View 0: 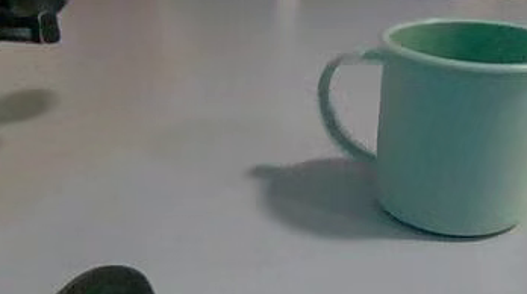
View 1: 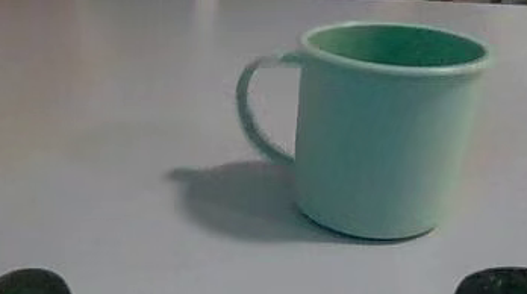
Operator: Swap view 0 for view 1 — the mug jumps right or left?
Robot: Left.
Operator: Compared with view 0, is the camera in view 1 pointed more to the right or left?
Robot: Right.
